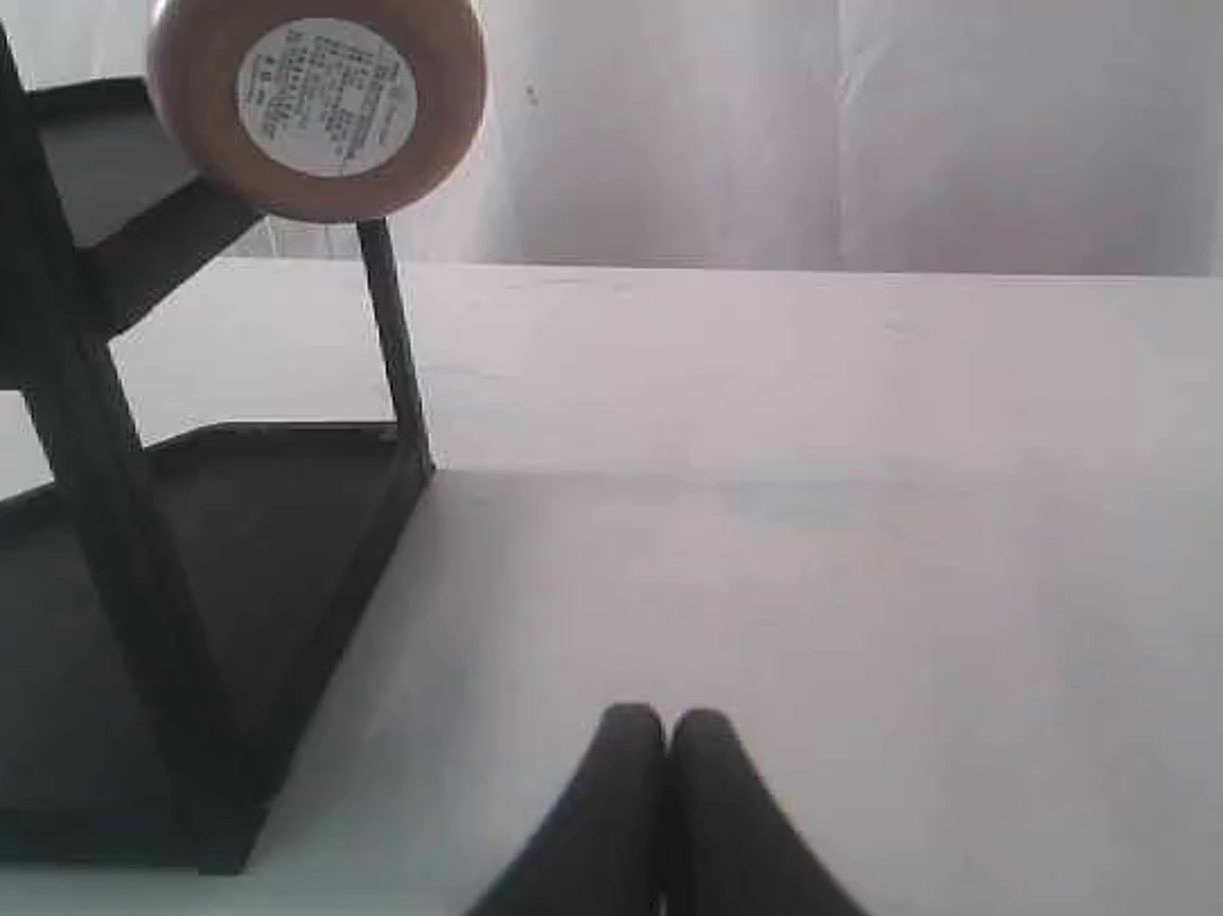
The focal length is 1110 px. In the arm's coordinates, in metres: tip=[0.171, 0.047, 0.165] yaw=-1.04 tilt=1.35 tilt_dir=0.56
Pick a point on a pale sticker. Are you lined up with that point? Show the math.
Pale sticker: at (319, 93)
Where the gripper would land, going straight down: below the picture
Offset right in the picture ≈ -0.085 m
Offset up in the picture ≈ 0.213 m
Picture right, in the arm's axes = (cos(yaw), sin(yaw)) = (cos(-1.04), sin(-1.04)) = (0.506, -0.862)
Picture up, in the arm's axes = (-sin(yaw), cos(yaw)) = (0.862, 0.506)
Move = offset right × picture right + offset up × picture up = -0.085 × (0.506, -0.862) + 0.213 × (0.862, 0.506) = (0.141, 0.181) m
Target = tip + move = (0.171, 0.047) + (0.141, 0.181) = (0.312, 0.228) m
Distance to move = √(0.141² + 0.181²) = 0.229 m
Lined up (within 0.02 m)? 0.229 ≥ 0.02, so no
